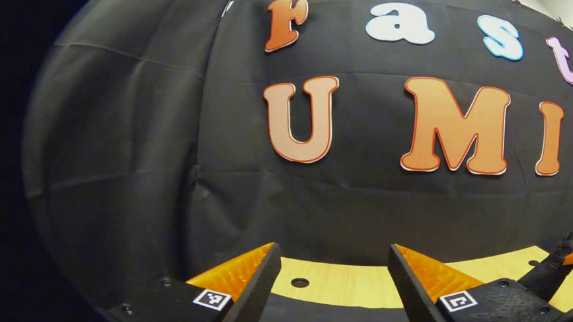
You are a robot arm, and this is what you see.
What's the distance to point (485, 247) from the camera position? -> approximately 0.451 meters
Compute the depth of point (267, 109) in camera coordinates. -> approximately 0.771 meters
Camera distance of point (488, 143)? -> approximately 0.430 meters
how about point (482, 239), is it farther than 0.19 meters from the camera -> yes
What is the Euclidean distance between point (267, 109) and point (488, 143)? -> approximately 0.783 meters
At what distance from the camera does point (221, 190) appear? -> approximately 0.810 meters
